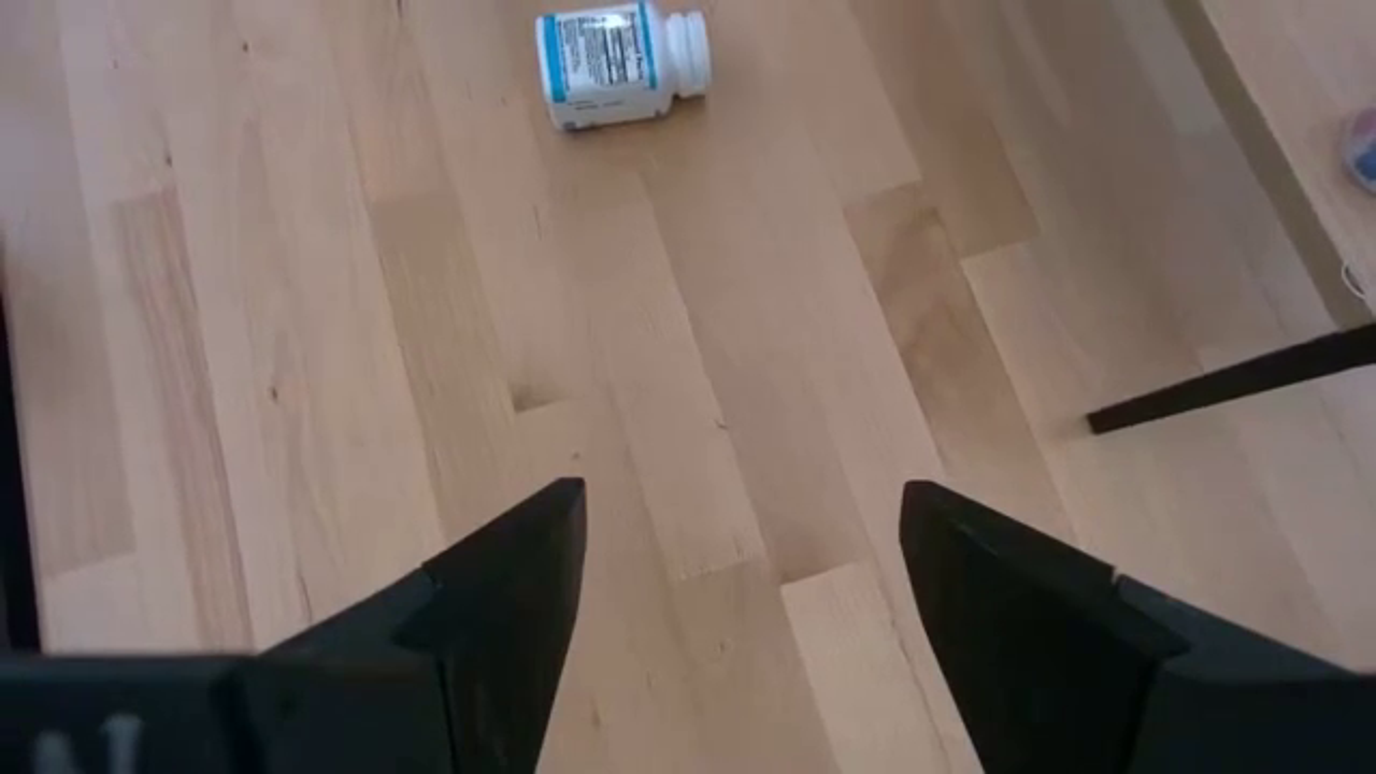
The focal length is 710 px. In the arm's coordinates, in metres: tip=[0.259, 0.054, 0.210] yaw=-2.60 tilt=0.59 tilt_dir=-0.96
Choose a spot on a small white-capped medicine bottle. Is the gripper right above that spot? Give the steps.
Small white-capped medicine bottle: at (624, 56)
Going straight down, the gripper lands at: (727, 538)
Offset right in the picture ≈ -0.048 m
Offset up in the picture ≈ 0.226 m
Picture right, in the arm's axes = (cos(yaw), sin(yaw)) = (cos(-2.60), sin(-2.60)) = (-0.857, -0.516)
Picture up, in the arm's axes = (-sin(yaw), cos(yaw)) = (0.516, -0.857)
Move = offset right × picture right + offset up × picture up = -0.048 × (-0.857, -0.516) + 0.226 × (0.516, -0.857) = (0.158, -0.169) m
Goal = tip + move = (0.259, 0.054) + (0.158, -0.169) = (0.417, -0.115) m
Length of the move = √(0.158² + (-0.169)²) = 0.231 m
Lined up (within 0.02 m)? 0.231 ≥ 0.02, so no
